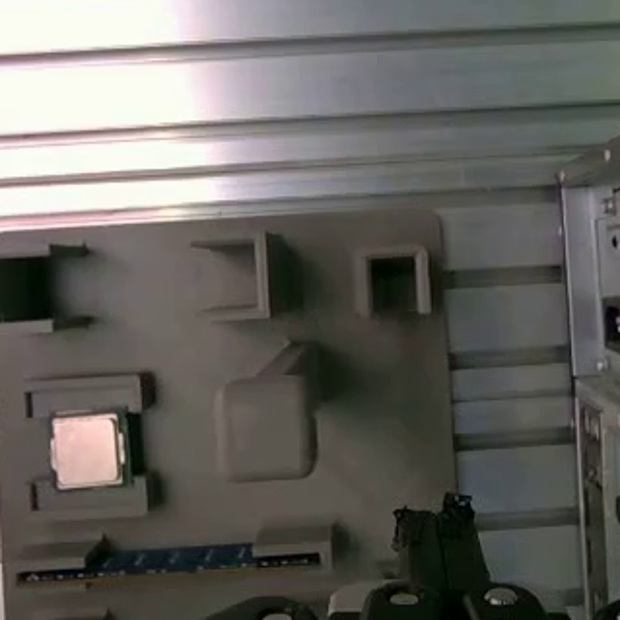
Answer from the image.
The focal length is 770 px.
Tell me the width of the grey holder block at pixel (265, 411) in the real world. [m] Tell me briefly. Best guess: 0.030 m.
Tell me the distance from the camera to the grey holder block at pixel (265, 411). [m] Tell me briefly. Looks like 0.230 m.
